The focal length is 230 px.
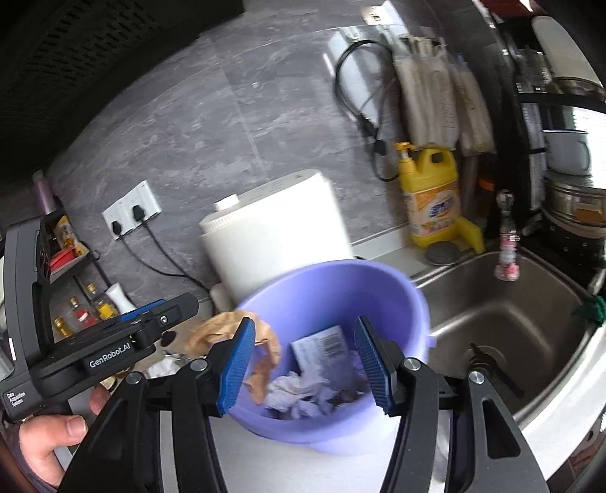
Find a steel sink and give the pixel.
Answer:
(503, 303)

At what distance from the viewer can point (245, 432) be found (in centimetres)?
26.3

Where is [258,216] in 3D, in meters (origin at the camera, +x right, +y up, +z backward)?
(-0.051, 0.050, -0.264)

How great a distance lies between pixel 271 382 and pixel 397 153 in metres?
0.50

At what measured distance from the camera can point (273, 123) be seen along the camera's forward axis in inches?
16.35

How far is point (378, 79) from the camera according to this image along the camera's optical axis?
377mm

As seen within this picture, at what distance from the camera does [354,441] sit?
0.512ft

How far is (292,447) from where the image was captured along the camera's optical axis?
0.23 metres

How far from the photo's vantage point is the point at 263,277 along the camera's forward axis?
0.29 metres

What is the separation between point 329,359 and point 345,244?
15.5 centimetres

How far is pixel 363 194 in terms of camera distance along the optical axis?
19.45 inches

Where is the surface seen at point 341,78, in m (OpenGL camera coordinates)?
(0.082, 0.383, -0.377)

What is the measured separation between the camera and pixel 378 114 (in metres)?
0.41

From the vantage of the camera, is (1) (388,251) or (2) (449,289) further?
(1) (388,251)

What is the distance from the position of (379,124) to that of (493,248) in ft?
1.21

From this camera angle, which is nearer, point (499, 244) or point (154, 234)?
point (499, 244)

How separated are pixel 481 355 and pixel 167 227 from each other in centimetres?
76.6

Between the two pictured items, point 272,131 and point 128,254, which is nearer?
point 272,131
